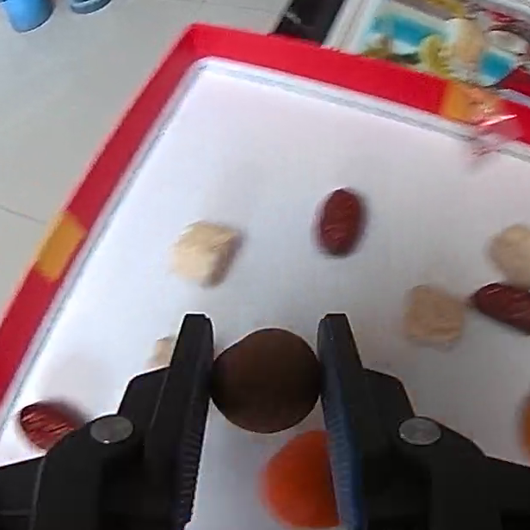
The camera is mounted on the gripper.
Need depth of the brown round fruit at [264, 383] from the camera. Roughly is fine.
Roughly 10cm
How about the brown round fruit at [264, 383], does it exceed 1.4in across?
Nope
